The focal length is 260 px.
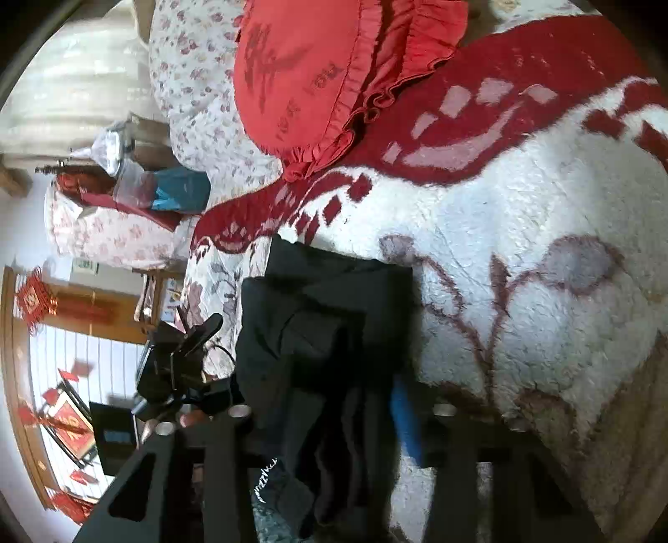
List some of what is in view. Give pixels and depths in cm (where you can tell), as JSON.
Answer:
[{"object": "round red frilled cushion", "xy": [301, 71]}, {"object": "pants", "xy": [326, 326], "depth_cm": 12.2}]

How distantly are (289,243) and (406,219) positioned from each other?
0.10m

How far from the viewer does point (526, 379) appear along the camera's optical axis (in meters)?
0.07

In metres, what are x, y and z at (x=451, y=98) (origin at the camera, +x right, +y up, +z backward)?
(0.068, 0.118, -0.108)

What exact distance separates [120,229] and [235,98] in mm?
1387

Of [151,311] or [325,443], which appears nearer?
[325,443]

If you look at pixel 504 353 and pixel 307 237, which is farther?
pixel 307 237

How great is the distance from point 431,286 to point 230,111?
0.62 metres

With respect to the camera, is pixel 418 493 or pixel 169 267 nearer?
pixel 418 493

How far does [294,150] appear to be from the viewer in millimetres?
277

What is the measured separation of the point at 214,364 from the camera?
526 mm

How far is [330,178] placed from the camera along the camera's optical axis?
0.21 metres

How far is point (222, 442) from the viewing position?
6.3 cm

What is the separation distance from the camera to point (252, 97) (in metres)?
0.25

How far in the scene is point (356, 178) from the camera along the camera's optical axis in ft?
0.58

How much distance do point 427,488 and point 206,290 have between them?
1.894ft

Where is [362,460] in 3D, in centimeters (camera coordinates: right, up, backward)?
(1.3, -8.2, -10.9)

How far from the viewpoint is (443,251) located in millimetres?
106
